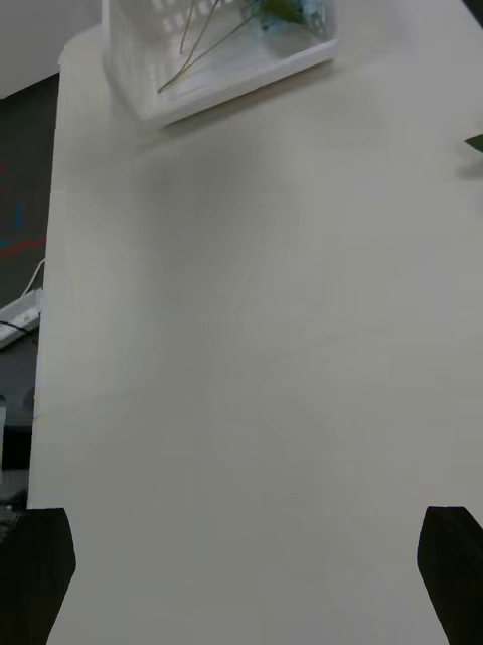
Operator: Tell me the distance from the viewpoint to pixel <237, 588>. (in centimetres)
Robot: 37.9 cm
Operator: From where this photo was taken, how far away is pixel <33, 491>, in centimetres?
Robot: 48.9 cm
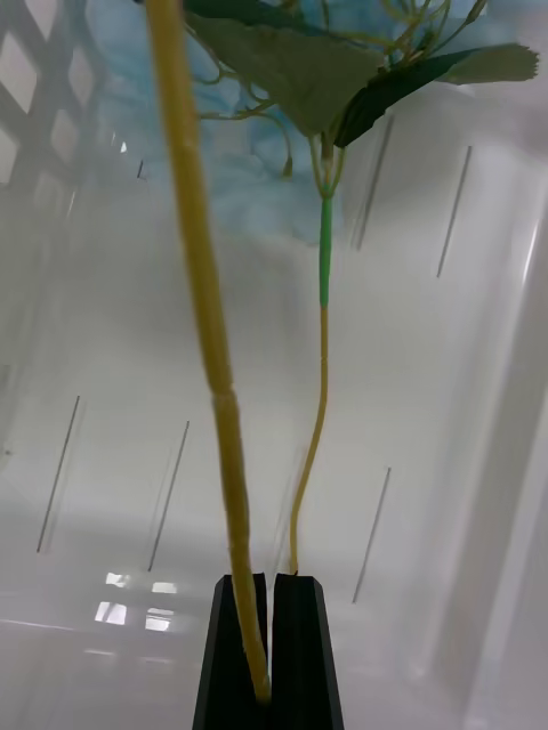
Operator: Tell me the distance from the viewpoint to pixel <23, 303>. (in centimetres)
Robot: 20.1 cm
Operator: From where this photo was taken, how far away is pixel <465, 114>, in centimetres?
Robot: 23.3 cm
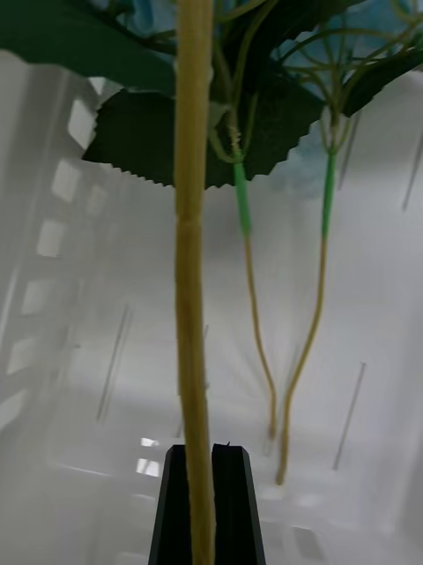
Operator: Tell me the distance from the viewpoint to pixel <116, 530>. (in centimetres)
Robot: 17.3 cm
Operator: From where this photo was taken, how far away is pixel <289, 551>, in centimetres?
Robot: 19.2 cm
